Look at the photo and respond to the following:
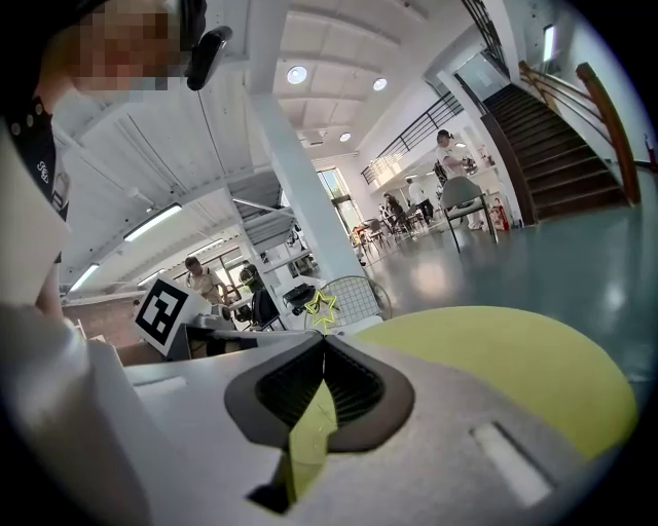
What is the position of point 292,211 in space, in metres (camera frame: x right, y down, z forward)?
(-0.300, -0.424, 1.316)

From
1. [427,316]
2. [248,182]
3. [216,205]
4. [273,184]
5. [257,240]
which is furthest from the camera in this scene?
[216,205]

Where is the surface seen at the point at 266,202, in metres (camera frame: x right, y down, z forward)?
(-0.786, -0.742, 1.903)

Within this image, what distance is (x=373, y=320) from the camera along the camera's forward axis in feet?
2.709

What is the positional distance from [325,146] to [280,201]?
226.81 inches

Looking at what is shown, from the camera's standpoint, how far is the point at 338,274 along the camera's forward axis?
1.072m

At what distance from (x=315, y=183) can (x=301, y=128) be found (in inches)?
237.64

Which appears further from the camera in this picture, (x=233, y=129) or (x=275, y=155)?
(x=233, y=129)

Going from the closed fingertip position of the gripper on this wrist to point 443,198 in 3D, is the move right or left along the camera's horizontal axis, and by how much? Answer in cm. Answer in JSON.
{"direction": "right", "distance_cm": 122.9}

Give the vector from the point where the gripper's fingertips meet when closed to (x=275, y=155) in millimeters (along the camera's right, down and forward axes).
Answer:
(-380, -831, 901)

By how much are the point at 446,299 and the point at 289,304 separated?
1238mm

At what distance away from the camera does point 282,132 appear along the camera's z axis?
1.018 metres

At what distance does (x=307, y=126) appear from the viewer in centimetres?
509.9

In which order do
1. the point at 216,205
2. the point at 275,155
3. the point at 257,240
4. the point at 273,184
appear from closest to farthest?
the point at 275,155, the point at 273,184, the point at 257,240, the point at 216,205

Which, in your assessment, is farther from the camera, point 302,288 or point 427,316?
point 302,288

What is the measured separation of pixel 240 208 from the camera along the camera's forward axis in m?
1.643

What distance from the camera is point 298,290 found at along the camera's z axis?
133.5cm

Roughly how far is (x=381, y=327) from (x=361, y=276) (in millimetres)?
709

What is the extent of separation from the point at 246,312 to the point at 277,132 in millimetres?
3006

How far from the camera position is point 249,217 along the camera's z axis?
6.574 feet

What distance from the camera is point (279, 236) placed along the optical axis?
7.328 feet

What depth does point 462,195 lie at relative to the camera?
1.186 metres

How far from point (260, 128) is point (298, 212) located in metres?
0.838

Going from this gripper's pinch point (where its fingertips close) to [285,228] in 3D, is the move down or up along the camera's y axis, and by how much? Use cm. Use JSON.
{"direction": "up", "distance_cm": 45.7}

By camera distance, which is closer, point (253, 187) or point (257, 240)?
point (253, 187)

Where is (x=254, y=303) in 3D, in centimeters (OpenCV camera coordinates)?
(-96.2, 59.2, 192.1)

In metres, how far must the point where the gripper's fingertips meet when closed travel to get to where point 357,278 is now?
1.032
